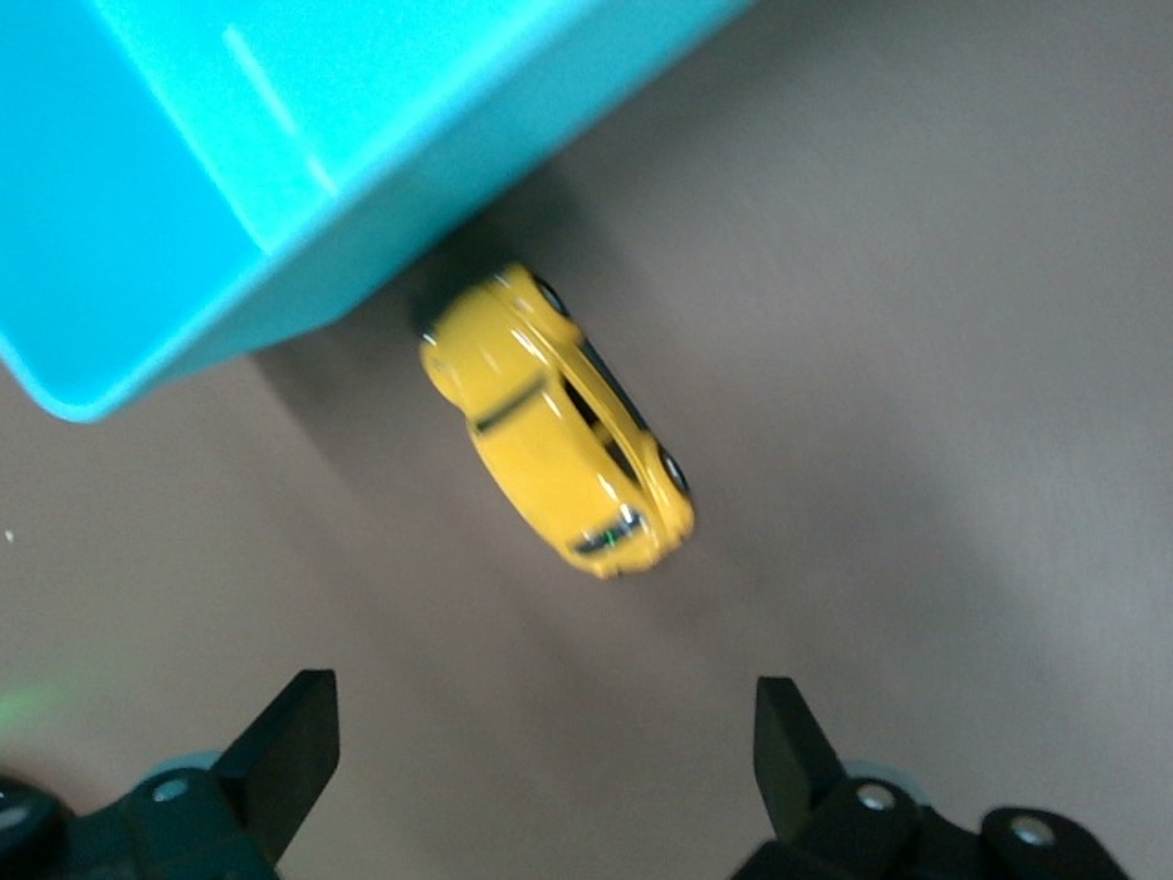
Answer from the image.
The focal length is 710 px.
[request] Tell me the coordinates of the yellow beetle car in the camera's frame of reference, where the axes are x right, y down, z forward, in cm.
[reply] [-0.8, -0.2, 21.1]
